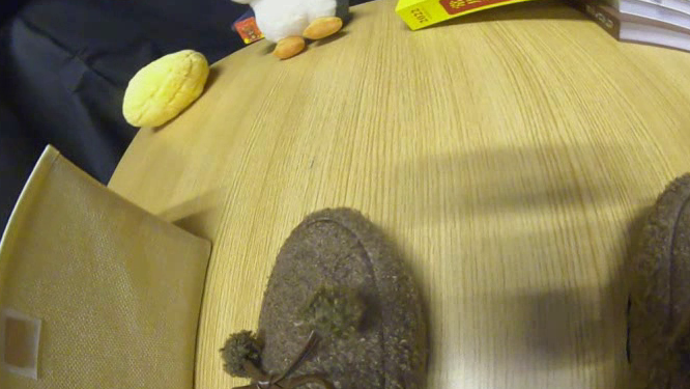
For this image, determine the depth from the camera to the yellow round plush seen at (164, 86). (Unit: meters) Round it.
~0.46 meters.

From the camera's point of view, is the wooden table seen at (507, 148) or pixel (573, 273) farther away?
The wooden table seen at (507, 148).

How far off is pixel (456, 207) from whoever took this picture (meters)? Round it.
~0.20 meters.

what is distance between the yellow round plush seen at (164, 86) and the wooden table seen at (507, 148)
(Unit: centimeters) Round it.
~50 centimeters.

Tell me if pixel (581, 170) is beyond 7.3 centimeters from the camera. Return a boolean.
True

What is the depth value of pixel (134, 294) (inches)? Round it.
~8 inches.

